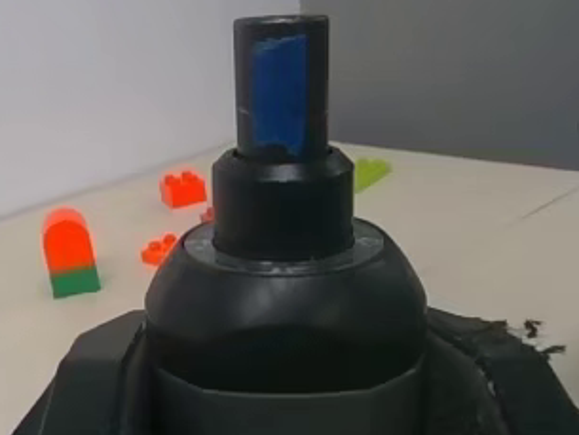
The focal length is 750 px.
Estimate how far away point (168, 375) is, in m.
0.083
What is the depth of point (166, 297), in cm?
8.4
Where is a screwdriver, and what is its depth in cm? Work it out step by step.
Location: (285, 434)
Edge pixels: (147, 366), (422, 366)
Span in the image = 422 - 147 = 275 px
Actual span ~ 3.1 cm
Depth = focal length * actual span / span in the image = 750 * 3.1 / 275 = 8.5 cm
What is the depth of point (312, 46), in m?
0.076
